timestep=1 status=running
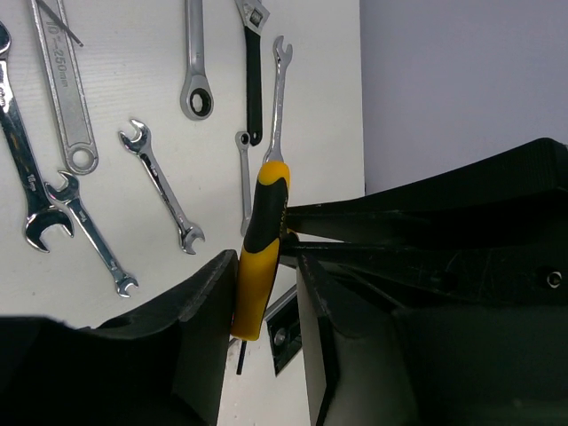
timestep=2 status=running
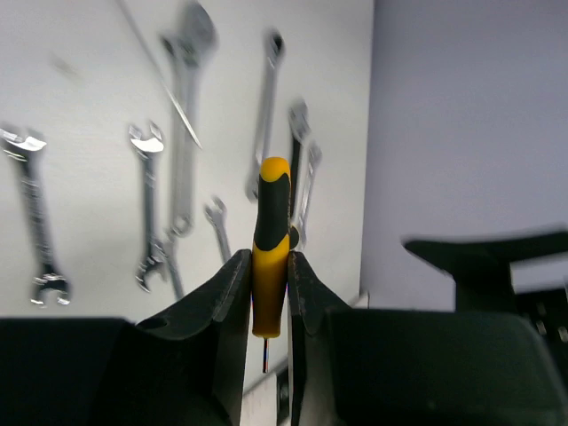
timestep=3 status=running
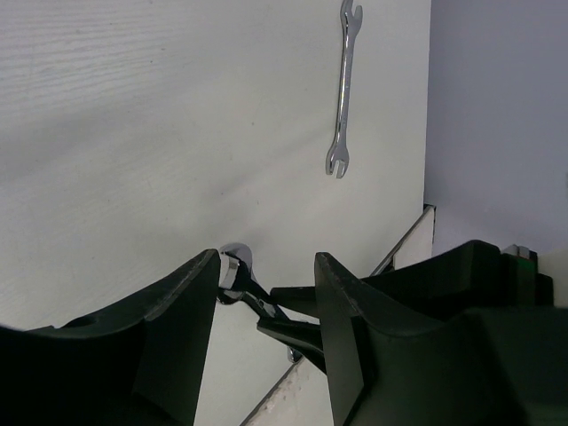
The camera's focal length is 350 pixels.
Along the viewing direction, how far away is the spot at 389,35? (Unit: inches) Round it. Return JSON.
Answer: {"result_in": 17}
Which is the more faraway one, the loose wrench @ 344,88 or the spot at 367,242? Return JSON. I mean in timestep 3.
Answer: {"result": "spot at 367,242"}
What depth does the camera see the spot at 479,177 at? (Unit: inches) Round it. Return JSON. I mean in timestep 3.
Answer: {"result_in": 24}
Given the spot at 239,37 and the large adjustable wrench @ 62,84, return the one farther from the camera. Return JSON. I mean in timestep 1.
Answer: {"result": "spot at 239,37"}
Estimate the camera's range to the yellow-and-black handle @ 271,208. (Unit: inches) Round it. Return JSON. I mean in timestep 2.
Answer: {"result_in": 6}
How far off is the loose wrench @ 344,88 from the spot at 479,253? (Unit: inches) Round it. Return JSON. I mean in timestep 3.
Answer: {"result_in": 11}
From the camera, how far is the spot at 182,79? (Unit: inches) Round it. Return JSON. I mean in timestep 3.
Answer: {"result_in": 9}
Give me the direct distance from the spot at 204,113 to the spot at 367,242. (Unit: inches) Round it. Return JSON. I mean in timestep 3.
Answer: {"result_in": 13}
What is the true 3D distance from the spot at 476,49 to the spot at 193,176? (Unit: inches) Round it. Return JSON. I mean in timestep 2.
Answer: {"result_in": 23}
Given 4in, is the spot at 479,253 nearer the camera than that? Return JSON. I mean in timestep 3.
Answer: {"result": false}
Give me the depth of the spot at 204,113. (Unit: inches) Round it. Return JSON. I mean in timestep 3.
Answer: {"result_in": 10}
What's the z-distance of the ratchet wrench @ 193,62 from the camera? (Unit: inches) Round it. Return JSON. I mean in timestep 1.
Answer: {"result_in": 14}
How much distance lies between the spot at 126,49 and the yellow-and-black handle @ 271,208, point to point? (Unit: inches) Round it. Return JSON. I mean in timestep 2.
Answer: {"result_in": 10}
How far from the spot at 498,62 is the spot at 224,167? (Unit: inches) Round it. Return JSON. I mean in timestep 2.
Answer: {"result_in": 22}
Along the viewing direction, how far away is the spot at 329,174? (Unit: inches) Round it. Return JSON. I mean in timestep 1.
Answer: {"result_in": 24}
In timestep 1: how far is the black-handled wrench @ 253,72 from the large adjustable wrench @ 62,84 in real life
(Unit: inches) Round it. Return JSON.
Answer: {"result_in": 8}
